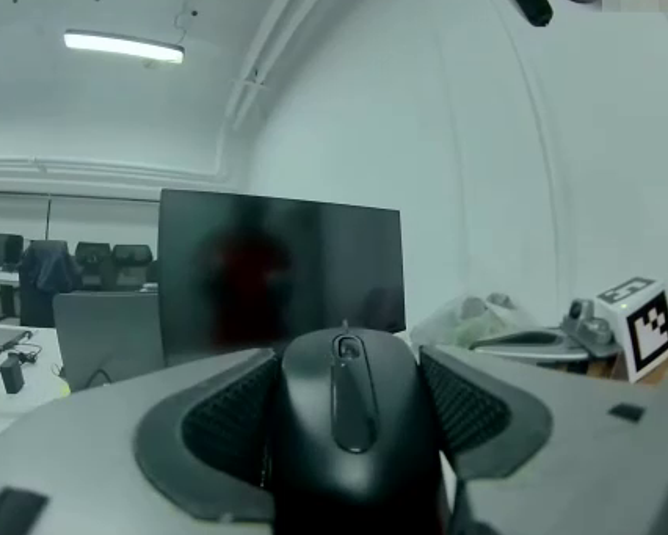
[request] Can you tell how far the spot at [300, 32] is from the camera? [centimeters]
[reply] 160.5
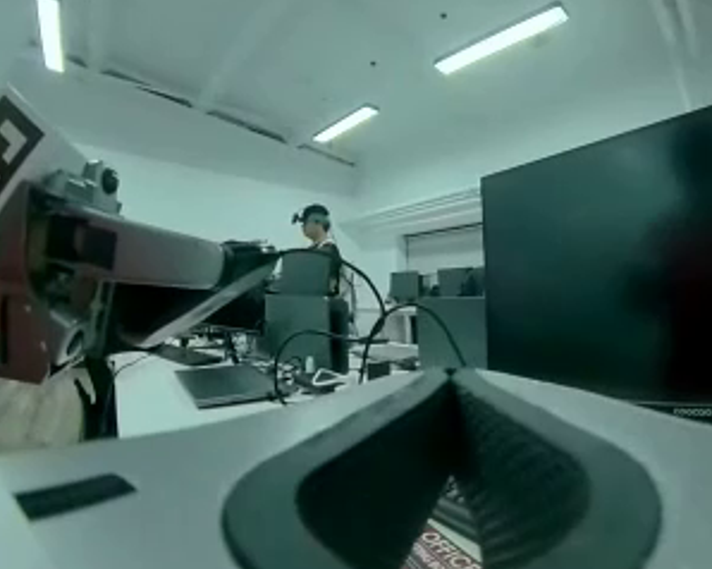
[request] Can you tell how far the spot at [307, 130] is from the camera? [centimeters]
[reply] 527.0
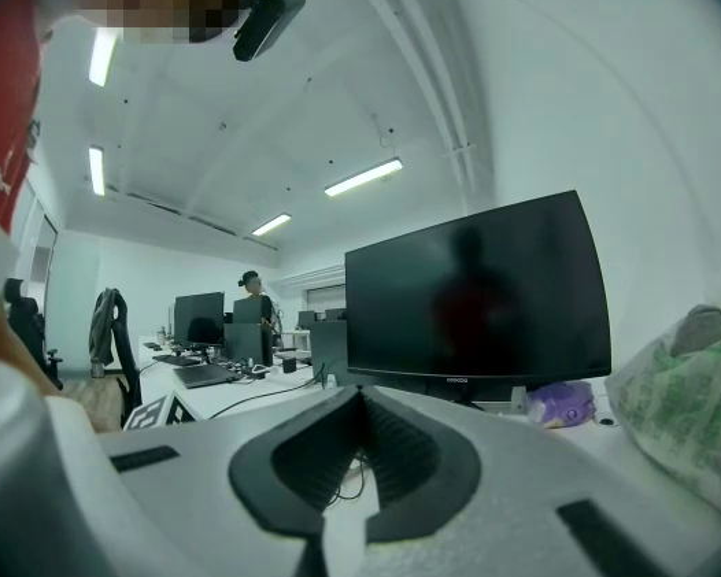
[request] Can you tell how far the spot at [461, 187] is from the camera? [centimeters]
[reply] 272.0
